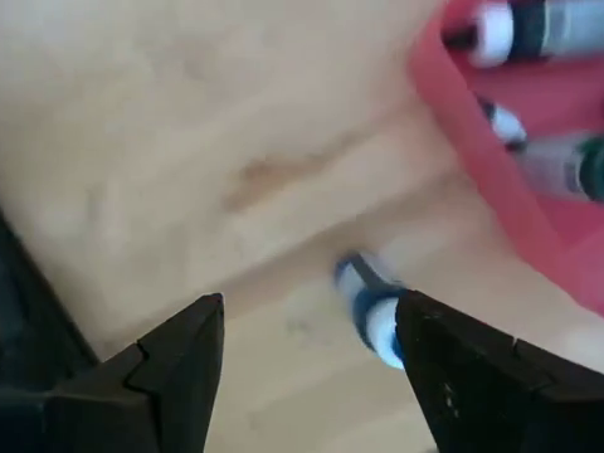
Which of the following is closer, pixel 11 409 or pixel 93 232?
pixel 11 409

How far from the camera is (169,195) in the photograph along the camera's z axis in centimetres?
26.3

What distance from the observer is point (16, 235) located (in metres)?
0.259

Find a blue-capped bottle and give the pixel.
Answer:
(374,313)

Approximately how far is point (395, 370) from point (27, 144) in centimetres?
29.4

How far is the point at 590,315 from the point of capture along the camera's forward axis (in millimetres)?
294

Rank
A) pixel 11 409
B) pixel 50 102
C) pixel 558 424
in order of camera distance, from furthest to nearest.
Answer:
1. pixel 50 102
2. pixel 558 424
3. pixel 11 409

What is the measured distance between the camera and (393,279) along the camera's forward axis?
28.2cm

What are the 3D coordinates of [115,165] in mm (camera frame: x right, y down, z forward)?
(-122, -40, 256)

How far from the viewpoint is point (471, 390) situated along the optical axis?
7.4cm

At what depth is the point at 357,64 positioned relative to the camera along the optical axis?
0.252m

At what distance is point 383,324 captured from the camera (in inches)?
7.18

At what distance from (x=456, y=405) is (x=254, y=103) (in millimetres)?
215

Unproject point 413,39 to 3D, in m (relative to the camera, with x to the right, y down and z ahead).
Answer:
(0.066, -0.112, 0.251)

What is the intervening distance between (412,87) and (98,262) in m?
0.234

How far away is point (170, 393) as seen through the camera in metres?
0.064

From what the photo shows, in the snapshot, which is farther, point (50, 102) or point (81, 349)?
point (81, 349)

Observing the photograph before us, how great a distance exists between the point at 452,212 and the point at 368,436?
0.176m
